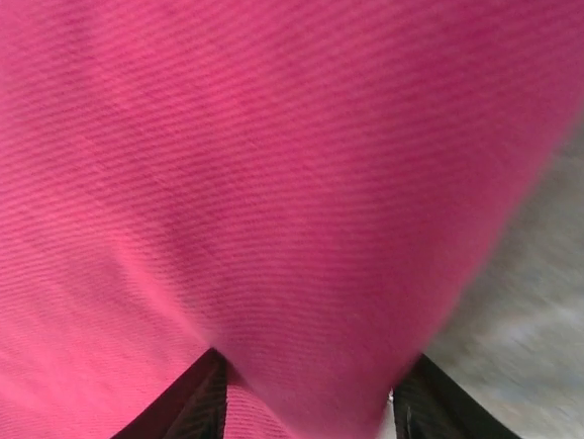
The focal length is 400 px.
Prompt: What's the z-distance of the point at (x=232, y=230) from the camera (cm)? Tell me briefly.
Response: Roughly 8.6 centimeters from the viewpoint.

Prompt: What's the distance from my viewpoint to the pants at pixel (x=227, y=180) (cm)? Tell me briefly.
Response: Estimated at 8.3 centimeters.

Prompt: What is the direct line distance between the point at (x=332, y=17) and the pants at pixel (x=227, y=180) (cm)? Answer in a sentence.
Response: It comes to 3.7 centimeters.

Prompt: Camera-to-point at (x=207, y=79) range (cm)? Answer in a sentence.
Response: The depth is 7.7 centimeters.

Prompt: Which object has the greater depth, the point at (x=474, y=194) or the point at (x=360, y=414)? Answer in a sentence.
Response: The farther one is the point at (x=360, y=414).

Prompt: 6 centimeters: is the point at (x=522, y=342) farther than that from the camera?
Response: yes

